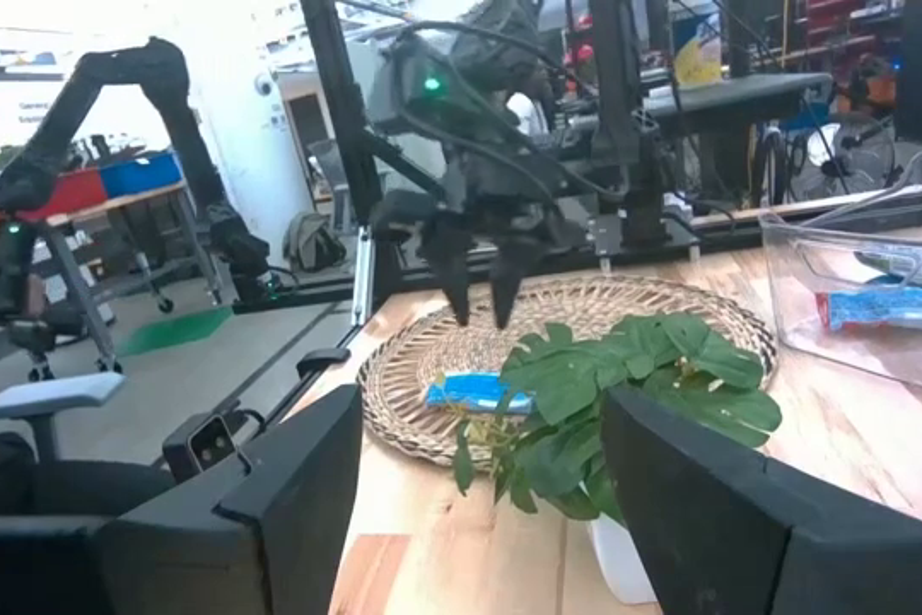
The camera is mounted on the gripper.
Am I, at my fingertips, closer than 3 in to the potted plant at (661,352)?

No

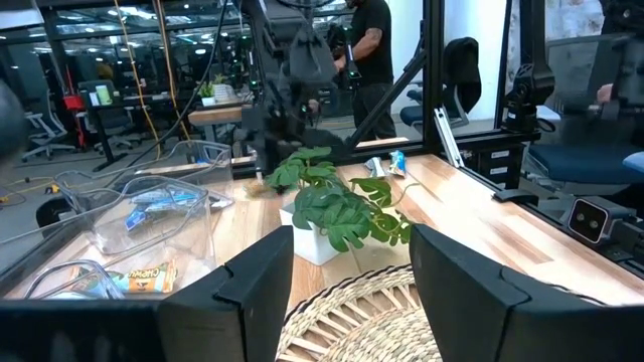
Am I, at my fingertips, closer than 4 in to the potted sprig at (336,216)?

No

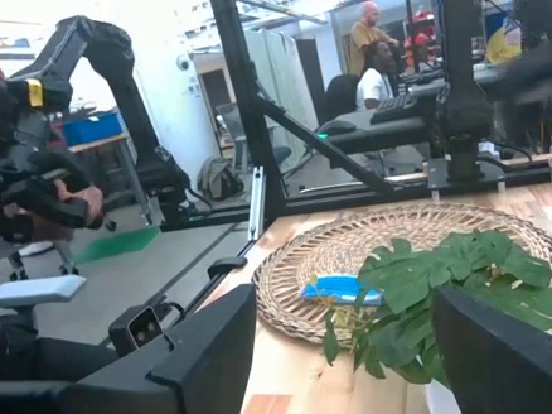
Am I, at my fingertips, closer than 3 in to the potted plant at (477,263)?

No

